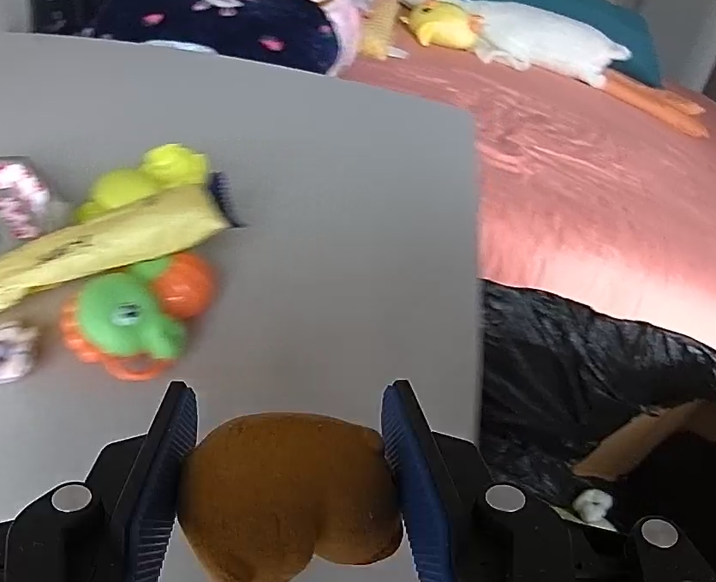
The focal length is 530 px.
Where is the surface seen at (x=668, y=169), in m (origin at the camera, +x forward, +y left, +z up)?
(1.178, -0.815, 0.304)

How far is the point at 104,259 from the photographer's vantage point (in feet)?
0.638

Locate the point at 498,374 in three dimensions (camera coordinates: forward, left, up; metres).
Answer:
(0.457, -0.126, -0.073)

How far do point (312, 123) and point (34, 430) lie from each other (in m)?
0.280

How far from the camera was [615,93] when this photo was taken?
146.3 centimetres

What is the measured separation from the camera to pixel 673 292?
2.860 ft

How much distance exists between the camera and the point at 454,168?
0.364 metres

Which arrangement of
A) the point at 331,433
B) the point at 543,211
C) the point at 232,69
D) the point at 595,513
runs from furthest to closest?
the point at 543,211
the point at 595,513
the point at 232,69
the point at 331,433

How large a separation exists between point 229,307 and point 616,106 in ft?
5.028

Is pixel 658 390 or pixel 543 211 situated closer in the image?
pixel 658 390

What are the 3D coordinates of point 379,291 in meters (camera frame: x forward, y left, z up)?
(0.266, -0.011, 0.000)

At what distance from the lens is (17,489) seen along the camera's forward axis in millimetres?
155

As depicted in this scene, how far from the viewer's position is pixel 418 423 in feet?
0.335

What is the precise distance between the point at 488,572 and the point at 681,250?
1079 mm

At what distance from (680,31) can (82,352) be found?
4.616 m

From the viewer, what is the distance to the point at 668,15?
10.579ft

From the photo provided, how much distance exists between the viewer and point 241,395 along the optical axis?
0.208 metres

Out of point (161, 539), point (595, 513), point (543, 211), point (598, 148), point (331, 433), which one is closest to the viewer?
point (161, 539)

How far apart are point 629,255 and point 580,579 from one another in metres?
0.941

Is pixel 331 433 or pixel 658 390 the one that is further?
pixel 658 390

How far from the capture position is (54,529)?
63 mm

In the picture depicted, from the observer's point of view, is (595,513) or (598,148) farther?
(598,148)

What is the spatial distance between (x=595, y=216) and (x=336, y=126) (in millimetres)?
732
